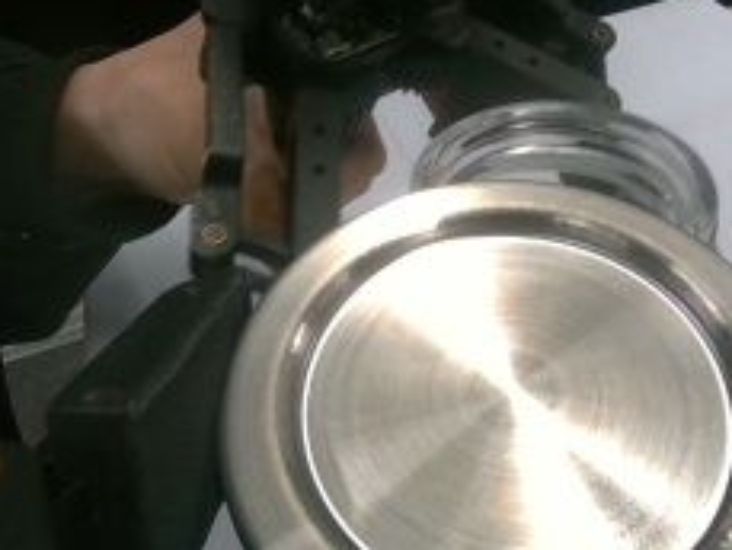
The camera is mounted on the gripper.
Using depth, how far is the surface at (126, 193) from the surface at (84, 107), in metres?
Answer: It's about 0.032m.
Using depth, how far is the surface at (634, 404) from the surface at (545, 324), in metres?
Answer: It's about 0.013m.
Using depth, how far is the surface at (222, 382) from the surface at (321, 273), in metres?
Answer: It's about 0.017m.
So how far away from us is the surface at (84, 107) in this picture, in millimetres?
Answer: Approximately 234mm.
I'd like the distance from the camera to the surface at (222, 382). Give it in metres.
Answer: The surface at (222, 382) sits about 0.083m away.
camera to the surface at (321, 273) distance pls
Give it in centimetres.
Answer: It's about 8.5cm away.
